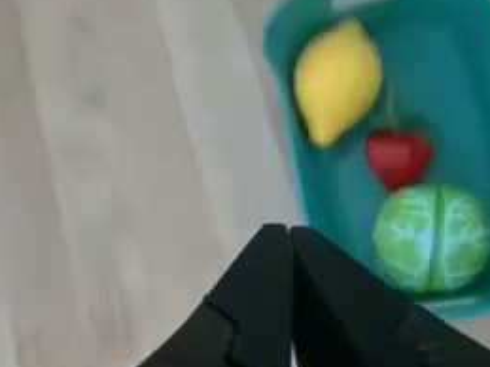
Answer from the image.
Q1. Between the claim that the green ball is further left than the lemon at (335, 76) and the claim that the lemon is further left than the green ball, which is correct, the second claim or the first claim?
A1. the second claim

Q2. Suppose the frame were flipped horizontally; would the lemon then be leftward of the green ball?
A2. no

